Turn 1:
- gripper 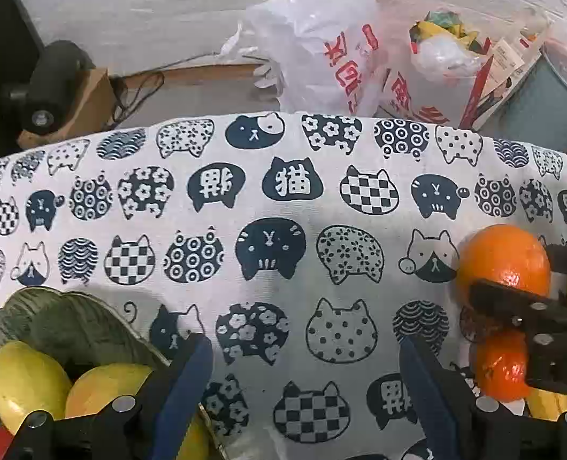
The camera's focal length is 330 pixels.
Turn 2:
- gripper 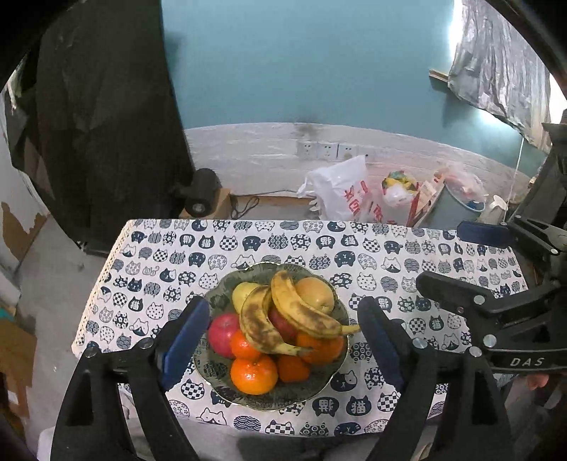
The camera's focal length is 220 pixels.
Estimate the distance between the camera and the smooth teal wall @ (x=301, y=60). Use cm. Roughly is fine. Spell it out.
fifty-eight centimetres
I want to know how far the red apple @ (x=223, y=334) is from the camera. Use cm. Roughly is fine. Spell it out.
twenty-eight centimetres
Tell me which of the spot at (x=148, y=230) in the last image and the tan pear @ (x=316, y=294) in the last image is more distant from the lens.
the spot at (x=148, y=230) in the last image
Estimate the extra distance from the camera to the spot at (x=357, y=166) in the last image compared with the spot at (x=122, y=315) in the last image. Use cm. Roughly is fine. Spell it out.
forty-eight centimetres
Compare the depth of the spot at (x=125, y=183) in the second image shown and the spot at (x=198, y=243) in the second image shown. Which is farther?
the spot at (x=125, y=183) in the second image shown
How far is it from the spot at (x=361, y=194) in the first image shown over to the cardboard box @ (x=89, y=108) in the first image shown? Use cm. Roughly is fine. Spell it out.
seventy-one centimetres
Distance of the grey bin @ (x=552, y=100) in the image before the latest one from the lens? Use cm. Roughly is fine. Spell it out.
forty-nine centimetres
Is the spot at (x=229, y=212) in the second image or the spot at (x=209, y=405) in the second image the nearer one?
the spot at (x=209, y=405) in the second image
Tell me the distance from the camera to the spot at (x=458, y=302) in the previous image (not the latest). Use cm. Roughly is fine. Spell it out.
nineteen centimetres
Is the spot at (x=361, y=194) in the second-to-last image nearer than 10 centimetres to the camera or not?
no
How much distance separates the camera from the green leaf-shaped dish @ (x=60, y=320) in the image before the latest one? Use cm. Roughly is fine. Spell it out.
eighteen centimetres
